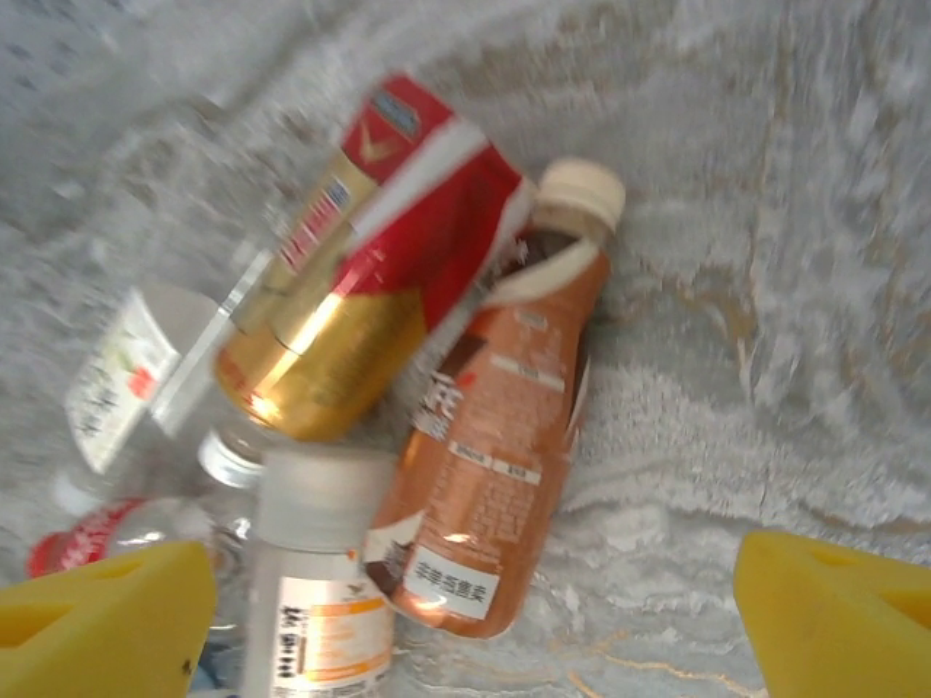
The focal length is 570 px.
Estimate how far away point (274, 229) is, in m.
0.310
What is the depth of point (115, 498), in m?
0.288
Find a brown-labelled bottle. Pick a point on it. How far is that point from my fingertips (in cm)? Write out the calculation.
Where the fingertips would meet: pixel (473, 564), depth ~ 9.3 cm
Brown-labelled bottle: pixel (457, 534), depth ~ 17.4 cm
Forward = object depth - fingertip depth = 17.4 - 9.3 = 8.1 cm
Right of the fingertips ~ -0.4 cm
Down from the fingertips ~ 2.1 cm
Straight-line distance = sqrt(forward**2 + right**2 + down**2) = sqrt(8.1**2 + (-0.4)**2 + 2.1**2) = 8.4 cm
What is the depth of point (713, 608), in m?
0.193
